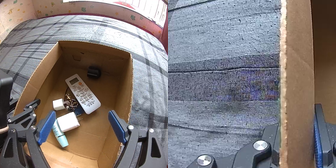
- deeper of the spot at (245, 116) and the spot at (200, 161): the spot at (245, 116)
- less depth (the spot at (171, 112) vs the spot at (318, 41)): the spot at (318, 41)
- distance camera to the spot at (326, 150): 7 centimeters
